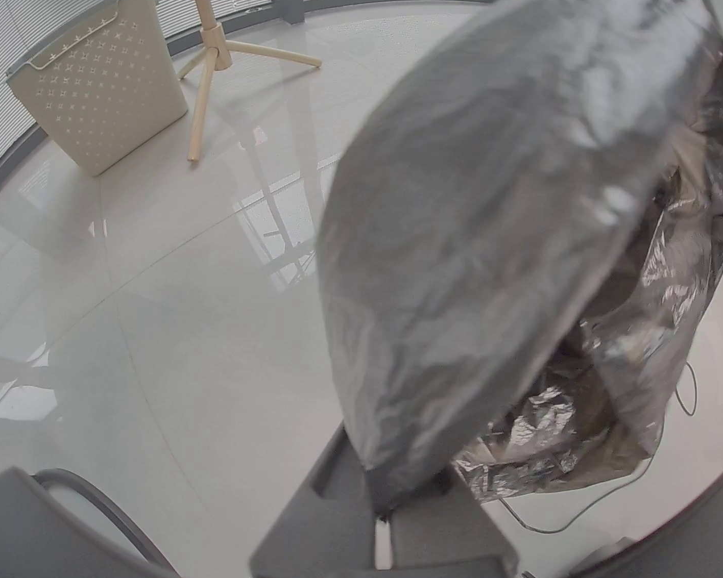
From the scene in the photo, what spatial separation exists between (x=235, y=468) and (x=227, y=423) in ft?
0.221

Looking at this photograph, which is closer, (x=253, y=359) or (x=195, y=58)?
(x=253, y=359)

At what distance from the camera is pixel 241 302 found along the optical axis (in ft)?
1.340

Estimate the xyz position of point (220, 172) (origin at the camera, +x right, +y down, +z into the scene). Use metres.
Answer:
(-0.298, -0.236, 0.486)

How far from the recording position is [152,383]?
1.178ft

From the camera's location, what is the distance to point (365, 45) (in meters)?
0.675

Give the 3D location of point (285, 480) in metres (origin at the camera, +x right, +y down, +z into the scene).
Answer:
(-0.109, 0.272, 0.330)

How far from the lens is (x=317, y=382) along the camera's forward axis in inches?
14.81

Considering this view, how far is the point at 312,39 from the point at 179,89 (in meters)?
0.515

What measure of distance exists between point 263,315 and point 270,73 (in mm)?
703

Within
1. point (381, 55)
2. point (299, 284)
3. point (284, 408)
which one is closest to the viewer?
point (284, 408)

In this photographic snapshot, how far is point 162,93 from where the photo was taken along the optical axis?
1.461 feet

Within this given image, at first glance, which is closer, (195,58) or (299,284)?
(299,284)

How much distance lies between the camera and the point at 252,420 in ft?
1.164

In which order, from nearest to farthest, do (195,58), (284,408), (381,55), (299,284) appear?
(284,408), (299,284), (195,58), (381,55)

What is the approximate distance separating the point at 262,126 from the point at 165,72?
0.935 ft

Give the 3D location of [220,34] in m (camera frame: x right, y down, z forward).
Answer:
(-0.345, -0.574, 0.408)

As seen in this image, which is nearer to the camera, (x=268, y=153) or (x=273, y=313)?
(x=273, y=313)

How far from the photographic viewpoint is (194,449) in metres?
0.334

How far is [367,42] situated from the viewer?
2.246ft

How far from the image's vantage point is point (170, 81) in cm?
43.9

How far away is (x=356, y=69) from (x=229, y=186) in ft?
1.726

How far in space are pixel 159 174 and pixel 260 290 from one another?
1.301 ft
